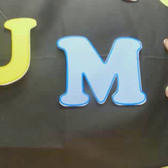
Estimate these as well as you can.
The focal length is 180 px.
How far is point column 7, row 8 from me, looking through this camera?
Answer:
Roughly 603 mm
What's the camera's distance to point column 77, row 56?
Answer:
Roughly 640 mm
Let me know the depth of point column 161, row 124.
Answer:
Roughly 672 mm
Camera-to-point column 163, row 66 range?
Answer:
Roughly 698 mm
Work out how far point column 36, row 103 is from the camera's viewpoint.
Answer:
Roughly 598 mm
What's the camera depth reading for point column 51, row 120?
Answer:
Roughly 605 mm
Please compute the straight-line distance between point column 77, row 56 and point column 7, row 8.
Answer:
Roughly 367 mm
